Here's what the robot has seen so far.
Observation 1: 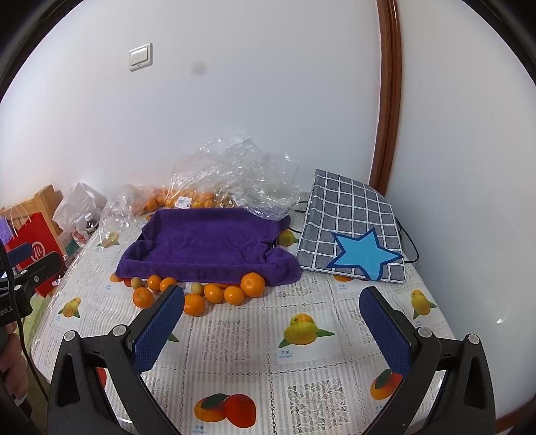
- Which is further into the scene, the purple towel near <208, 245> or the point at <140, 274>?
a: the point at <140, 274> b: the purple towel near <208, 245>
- b: the purple towel near <208, 245>
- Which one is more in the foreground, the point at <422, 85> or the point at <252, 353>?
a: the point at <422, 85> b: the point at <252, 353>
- b: the point at <252, 353>
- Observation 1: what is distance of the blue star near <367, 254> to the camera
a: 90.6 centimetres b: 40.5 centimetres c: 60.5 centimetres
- b: 40.5 centimetres
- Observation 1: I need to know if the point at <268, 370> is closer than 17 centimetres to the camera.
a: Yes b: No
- b: No
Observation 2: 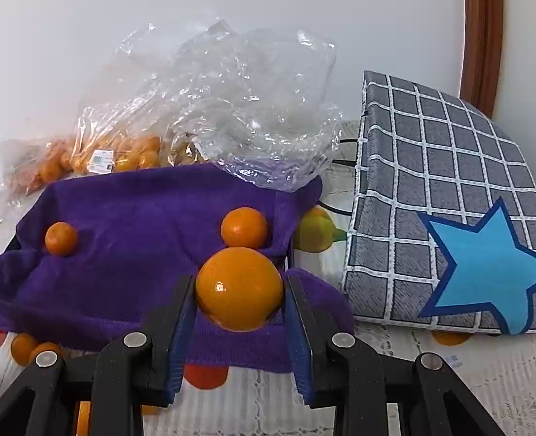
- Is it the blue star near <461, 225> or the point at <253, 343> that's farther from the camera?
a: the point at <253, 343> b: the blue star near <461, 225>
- b: the blue star near <461, 225>
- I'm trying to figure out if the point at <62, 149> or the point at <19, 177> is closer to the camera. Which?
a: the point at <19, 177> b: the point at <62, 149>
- a: the point at <19, 177>
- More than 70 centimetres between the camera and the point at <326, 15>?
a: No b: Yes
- a: No
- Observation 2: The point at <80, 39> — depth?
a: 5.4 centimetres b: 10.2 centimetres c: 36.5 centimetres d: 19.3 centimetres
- c: 36.5 centimetres
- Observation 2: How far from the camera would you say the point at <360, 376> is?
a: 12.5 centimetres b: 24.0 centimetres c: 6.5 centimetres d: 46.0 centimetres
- c: 6.5 centimetres
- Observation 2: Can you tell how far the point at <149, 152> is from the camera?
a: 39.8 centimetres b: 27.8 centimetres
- a: 39.8 centimetres
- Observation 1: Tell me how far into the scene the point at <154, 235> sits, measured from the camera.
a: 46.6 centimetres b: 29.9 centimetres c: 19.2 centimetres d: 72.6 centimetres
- a: 46.6 centimetres
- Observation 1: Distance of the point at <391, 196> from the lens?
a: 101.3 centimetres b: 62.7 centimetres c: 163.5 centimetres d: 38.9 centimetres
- b: 62.7 centimetres
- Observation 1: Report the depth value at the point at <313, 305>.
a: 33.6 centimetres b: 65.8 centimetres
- a: 33.6 centimetres
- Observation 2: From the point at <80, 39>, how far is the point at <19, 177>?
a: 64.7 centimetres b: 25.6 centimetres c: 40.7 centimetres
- b: 25.6 centimetres
